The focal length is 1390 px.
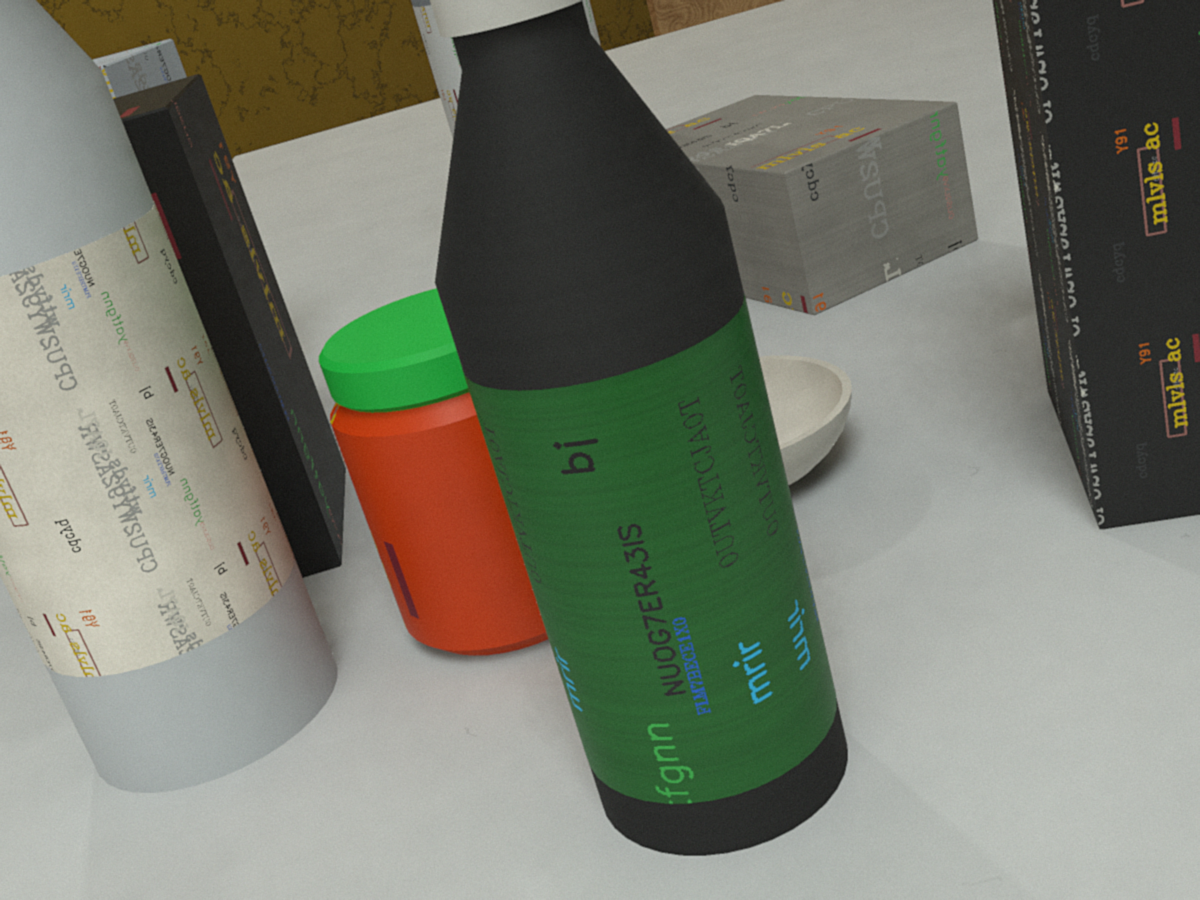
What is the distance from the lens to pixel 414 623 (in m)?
0.415

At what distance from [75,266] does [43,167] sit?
2.4 cm

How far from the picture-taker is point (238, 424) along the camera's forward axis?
393 millimetres

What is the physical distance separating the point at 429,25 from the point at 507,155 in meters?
0.469

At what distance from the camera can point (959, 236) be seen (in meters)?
0.630

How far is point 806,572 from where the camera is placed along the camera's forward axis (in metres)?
0.308

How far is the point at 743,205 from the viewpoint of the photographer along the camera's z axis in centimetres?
61.5

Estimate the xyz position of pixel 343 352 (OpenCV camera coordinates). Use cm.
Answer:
(-7.2, -2.7, 39.2)

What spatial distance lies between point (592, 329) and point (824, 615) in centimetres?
15.7

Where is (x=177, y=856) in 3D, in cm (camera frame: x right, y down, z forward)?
(-11.0, 10.6, 36.1)

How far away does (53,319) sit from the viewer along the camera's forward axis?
1.114ft

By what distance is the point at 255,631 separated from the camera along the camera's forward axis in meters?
0.388

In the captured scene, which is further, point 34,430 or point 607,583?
point 34,430

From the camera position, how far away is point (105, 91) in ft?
1.164

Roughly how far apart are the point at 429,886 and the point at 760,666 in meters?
0.098

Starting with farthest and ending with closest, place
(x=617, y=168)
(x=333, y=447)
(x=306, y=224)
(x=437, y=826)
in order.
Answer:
(x=306, y=224)
(x=333, y=447)
(x=437, y=826)
(x=617, y=168)

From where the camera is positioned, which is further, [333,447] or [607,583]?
[333,447]

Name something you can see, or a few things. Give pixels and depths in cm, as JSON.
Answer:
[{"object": "bottle", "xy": [632, 438], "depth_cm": 26.8}]
